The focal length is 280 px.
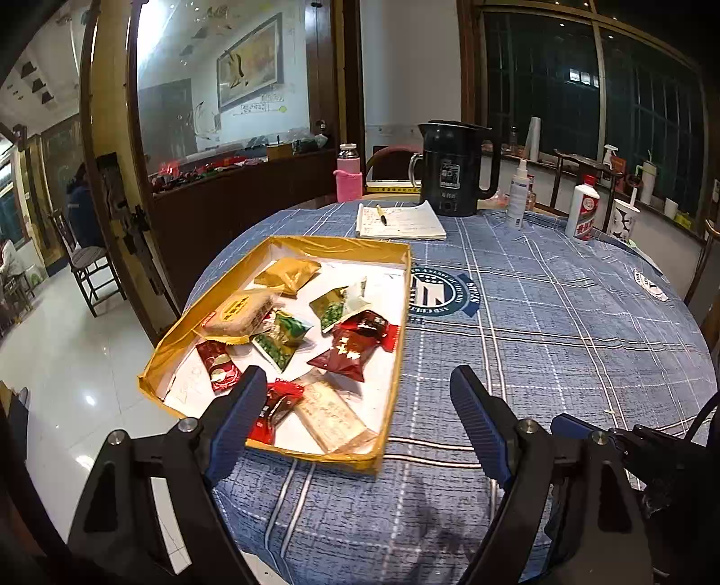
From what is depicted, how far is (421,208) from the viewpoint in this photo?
2.093 ft

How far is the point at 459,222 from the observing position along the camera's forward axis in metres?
0.61

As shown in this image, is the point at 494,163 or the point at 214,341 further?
the point at 494,163

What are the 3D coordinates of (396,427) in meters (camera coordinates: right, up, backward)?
(0.032, -0.106, -0.206)

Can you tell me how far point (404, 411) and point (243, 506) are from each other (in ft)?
0.50

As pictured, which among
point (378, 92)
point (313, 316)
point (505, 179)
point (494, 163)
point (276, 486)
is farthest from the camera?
point (378, 92)

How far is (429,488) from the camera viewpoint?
0.16 metres

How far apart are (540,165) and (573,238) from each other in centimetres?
109.9

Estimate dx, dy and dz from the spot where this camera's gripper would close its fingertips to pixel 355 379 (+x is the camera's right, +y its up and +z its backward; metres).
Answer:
(-0.001, -0.035, -0.096)

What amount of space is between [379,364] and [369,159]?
1937 mm

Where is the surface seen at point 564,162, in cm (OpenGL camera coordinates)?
(120.3, 78.1, -113.2)

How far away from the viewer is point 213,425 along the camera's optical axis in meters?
0.07

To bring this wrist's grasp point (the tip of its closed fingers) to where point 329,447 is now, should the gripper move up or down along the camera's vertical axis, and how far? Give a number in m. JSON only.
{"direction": "down", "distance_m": 0.077}

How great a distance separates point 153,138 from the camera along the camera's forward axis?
899 mm

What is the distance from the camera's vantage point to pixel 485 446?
0.242 ft

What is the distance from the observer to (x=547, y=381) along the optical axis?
22.9 centimetres

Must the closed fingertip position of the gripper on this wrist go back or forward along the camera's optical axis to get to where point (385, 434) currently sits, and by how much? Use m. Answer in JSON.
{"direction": "forward", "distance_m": 0.036}

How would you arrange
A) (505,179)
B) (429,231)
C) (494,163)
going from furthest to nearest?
(505,179) > (494,163) > (429,231)

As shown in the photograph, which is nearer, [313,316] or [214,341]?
[214,341]

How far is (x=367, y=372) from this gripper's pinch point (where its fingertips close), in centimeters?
13.1

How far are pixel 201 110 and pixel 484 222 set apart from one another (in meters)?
1.46

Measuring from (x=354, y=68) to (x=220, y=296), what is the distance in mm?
1943

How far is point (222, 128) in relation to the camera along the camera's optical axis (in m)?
1.20

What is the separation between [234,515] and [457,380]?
18.3 centimetres

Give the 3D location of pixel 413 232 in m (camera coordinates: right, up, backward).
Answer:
(0.110, 0.127, -0.527)

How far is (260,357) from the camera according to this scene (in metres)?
0.27

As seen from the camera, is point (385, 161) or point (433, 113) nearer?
point (433, 113)
